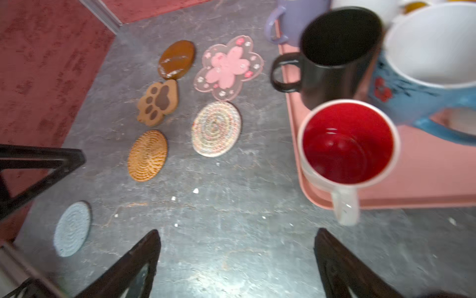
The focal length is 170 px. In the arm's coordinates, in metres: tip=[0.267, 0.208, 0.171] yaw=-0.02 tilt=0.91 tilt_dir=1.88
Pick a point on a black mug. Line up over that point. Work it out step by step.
Black mug: pixel (341, 37)
Where the gripper would land: (278, 225)
Gap right in the picture ≈ 0.110 m
Gap up in the picture ≈ 0.206 m
Picture right, in the arm's axes = (cos(yaw), sin(yaw)) = (cos(-0.02), sin(-0.02)) = (1.000, -0.020)
Picture up, in the arm's axes = (-sin(yaw), cos(yaw)) = (0.020, 1.000)
Move = gap right × picture right + gap up × picture up = 0.110 × (1.000, -0.020) + 0.206 × (0.020, 1.000) = (0.114, 0.204) m
Target = tip + move = (0.267, 0.208) + (0.114, 0.204) = (0.381, 0.412) m
Length of the move = √(0.114² + 0.204²) = 0.234 m
Lined up to begin with (within 0.02 m)? 0.234 ≥ 0.02, so no
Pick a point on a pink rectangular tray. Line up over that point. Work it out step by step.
Pink rectangular tray: pixel (430, 180)
Where the gripper would land: (278, 225)
Gap right in the picture ≈ 0.177 m
Gap up in the picture ≈ 0.046 m
Picture right, in the arm's axes = (cos(yaw), sin(yaw)) = (cos(-0.02), sin(-0.02)) = (1.000, -0.020)
Picture up, in the arm's axes = (-sin(yaw), cos(yaw)) = (0.020, 1.000)
Move = gap right × picture right + gap up × picture up = 0.177 × (1.000, -0.020) + 0.046 × (0.020, 1.000) = (0.178, 0.042) m
Target = tip + move = (0.267, 0.208) + (0.178, 0.042) = (0.445, 0.250) m
Length of the move = √(0.178² + 0.042²) = 0.183 m
Lined up to begin with (within 0.02 m)? 0.183 ≥ 0.02, so no
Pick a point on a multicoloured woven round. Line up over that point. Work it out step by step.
Multicoloured woven round: pixel (217, 123)
Where the gripper would land: (278, 225)
Gap right in the picture ≈ -0.095 m
Gap up in the picture ≈ 0.165 m
Picture right, in the arm's axes = (cos(yaw), sin(yaw)) = (cos(-0.02), sin(-0.02)) = (1.000, -0.020)
Picture up, in the arm's axes = (-sin(yaw), cos(yaw)) = (0.020, 1.000)
Move = gap right × picture right + gap up × picture up = -0.095 × (1.000, -0.020) + 0.165 × (0.020, 1.000) = (-0.092, 0.167) m
Target = tip + move = (0.267, 0.208) + (-0.092, 0.167) = (0.175, 0.375) m
Length of the move = √((-0.092)² + 0.167²) = 0.191 m
Lined up to begin with (within 0.02 m)? 0.191 ≥ 0.02, so no
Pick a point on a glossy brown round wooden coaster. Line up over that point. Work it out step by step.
Glossy brown round wooden coaster: pixel (176, 61)
Where the gripper would land: (278, 225)
Gap right in the picture ≈ -0.212 m
Gap up in the picture ≈ 0.346 m
Picture right, in the arm's axes = (cos(yaw), sin(yaw)) = (cos(-0.02), sin(-0.02)) = (1.000, -0.020)
Picture up, in the arm's axes = (-sin(yaw), cos(yaw)) = (0.020, 1.000)
Move = gap right × picture right + gap up × picture up = -0.212 × (1.000, -0.020) + 0.346 × (0.020, 1.000) = (-0.205, 0.350) m
Target = tip + move = (0.267, 0.208) + (-0.205, 0.350) = (0.062, 0.558) m
Length of the move = √((-0.205)² + 0.350²) = 0.406 m
Lined up to begin with (within 0.02 m)? 0.406 ≥ 0.02, so no
